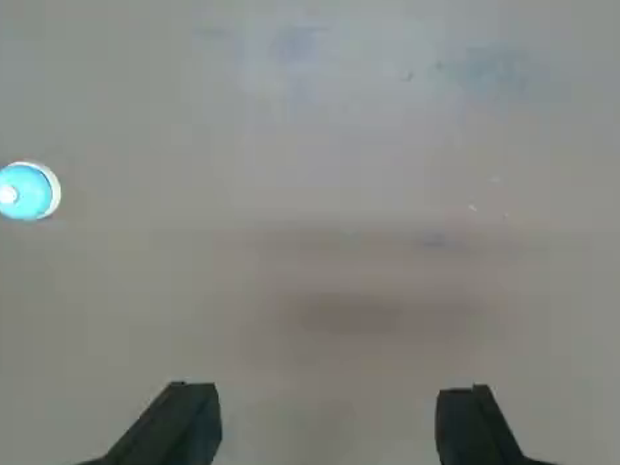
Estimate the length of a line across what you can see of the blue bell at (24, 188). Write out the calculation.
Real size: about 6.1 cm
Edge pixels: (24, 162), (24, 219)
Size in the image = 219 - 162 = 57 px
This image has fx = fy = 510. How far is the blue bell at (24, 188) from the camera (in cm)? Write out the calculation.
Depth = focal length * real size / size in the image = 510 * 6.1 / 57 = 54.6 cm
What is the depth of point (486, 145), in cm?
55.6
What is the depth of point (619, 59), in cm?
53.9
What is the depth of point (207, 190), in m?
0.561
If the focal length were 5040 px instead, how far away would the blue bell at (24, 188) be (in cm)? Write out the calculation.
Depth = focal length * real size / size in the image = 5040 * 6.1 / 57 = 539.4 cm
